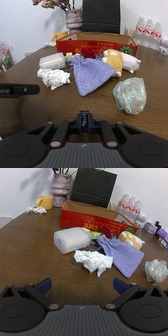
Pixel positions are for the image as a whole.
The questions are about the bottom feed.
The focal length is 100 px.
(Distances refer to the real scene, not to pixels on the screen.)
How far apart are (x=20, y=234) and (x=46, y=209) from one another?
1.031 ft

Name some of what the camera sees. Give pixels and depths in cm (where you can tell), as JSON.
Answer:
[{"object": "vase", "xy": [61, 190], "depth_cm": 51.6}, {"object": "black paper bag", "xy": [93, 187], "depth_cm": 51.8}, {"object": "yellow mug", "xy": [45, 202], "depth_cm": 48.0}, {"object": "clear plastic case", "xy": [72, 240]}, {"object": "crinkled plastic bag", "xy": [156, 270], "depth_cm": 20.8}, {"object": "plush toy", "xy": [131, 240], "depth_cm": 28.9}]

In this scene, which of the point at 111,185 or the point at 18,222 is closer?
the point at 18,222

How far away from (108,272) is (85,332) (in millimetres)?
197

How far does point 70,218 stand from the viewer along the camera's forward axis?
332 millimetres

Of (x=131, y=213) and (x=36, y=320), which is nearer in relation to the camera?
(x=36, y=320)

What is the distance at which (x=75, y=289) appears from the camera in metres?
0.172

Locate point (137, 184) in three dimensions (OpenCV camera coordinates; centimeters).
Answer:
(43.7, -55.1, 55.0)

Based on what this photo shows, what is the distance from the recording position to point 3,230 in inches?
10.41

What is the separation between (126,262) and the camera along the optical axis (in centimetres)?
24.5

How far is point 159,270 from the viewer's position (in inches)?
8.00

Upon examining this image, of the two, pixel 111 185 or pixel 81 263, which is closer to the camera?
pixel 81 263

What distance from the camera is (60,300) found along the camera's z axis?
0.484 feet

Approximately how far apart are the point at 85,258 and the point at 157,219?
0.963 m

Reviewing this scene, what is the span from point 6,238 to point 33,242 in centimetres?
10.4

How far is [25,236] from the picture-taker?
0.868 feet

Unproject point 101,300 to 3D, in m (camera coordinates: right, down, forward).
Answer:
(0.033, 0.091, 0.163)

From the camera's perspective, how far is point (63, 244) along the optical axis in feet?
0.738
